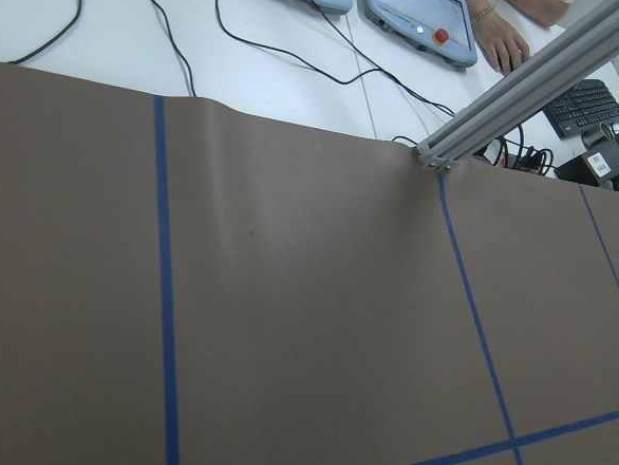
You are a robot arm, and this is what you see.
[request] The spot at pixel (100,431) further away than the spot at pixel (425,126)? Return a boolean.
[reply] false
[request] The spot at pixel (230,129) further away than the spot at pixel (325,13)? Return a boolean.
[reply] false
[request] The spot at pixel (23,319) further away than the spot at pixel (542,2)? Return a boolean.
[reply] false
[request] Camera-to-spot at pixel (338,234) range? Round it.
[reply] 22 in
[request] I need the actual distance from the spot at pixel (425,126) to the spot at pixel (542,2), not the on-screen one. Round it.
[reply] 32 in
